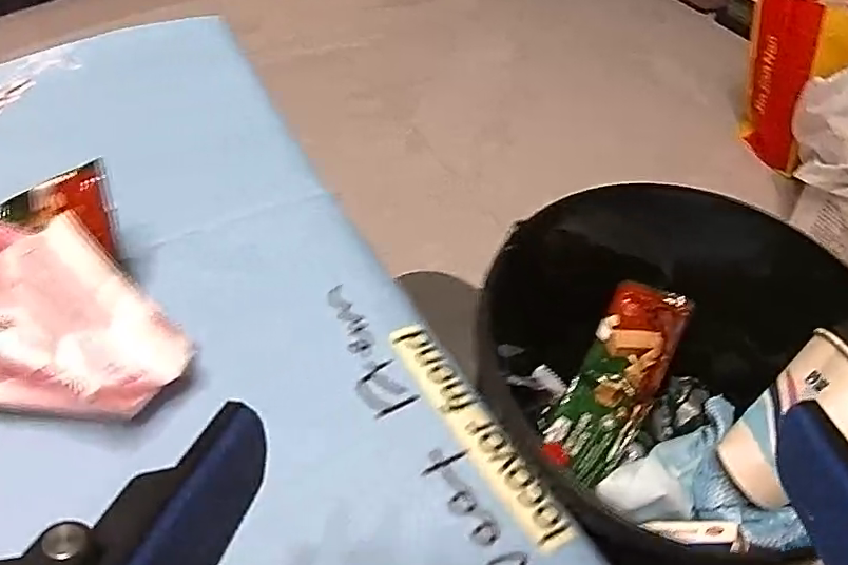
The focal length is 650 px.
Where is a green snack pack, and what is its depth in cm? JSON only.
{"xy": [619, 385], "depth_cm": 35.9}
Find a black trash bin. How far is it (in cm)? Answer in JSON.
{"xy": [545, 237], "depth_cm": 32.8}
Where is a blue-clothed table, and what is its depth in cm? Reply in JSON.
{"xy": [292, 353], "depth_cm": 24.8}
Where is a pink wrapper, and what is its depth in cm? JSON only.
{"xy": [29, 332], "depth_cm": 18.2}
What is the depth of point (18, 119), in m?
0.329
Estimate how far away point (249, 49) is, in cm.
126.8
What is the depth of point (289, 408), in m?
0.228
